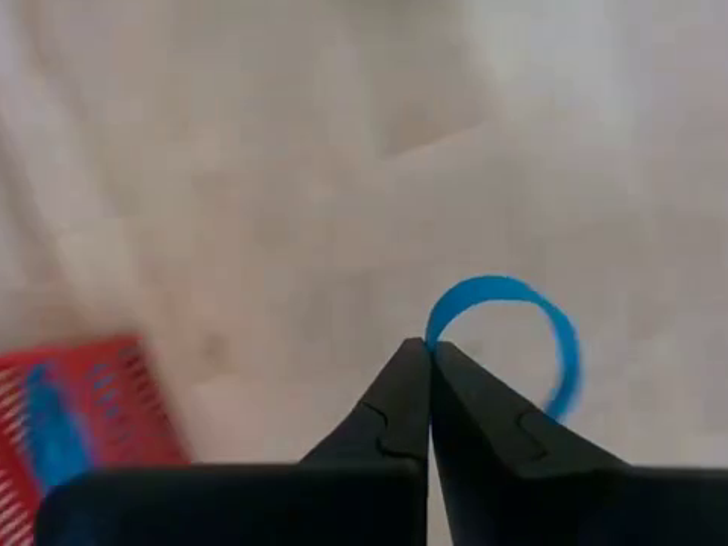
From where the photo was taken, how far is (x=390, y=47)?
0.192 metres

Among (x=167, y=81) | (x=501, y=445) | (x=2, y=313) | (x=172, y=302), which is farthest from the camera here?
(x=2, y=313)

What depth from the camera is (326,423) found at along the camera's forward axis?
9.68 inches

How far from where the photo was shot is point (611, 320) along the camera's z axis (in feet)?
0.637

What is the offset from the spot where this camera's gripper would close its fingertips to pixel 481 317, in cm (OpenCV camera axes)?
(3.5, 0.0, 10.1)

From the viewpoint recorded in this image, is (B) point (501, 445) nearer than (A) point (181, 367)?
Yes

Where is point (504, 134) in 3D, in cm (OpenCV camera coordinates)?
(5.5, -5.4, 18.8)

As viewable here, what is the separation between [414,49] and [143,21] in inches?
4.80

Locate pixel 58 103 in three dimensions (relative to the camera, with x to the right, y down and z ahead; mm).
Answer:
(-146, -81, 243)

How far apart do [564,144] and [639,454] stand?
13.5 centimetres

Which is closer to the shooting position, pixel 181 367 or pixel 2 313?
pixel 181 367

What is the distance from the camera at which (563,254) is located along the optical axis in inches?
7.60

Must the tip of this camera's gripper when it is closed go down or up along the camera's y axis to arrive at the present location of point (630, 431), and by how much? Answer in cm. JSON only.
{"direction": "down", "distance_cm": 4.8}

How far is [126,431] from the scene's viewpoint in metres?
0.249

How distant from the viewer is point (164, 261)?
0.248m

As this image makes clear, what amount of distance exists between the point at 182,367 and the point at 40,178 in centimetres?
12.0

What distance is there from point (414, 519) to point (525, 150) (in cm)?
17.6

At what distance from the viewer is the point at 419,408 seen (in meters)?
0.072

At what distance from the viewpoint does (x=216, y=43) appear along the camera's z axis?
0.212m

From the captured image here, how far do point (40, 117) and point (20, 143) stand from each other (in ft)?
0.064

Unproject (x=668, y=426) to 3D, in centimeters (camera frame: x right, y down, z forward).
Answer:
(12.7, 6.5, 19.8)

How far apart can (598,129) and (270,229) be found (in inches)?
5.61

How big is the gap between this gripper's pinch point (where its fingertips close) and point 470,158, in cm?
11.1

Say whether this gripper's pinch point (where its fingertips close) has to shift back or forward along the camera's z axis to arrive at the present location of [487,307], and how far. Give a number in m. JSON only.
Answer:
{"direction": "forward", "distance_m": 0.099}

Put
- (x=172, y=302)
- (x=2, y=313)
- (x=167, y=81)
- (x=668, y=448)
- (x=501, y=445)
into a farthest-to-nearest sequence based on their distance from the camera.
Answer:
1. (x=2, y=313)
2. (x=172, y=302)
3. (x=167, y=81)
4. (x=668, y=448)
5. (x=501, y=445)

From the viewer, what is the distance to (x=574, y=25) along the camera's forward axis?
0.172 m
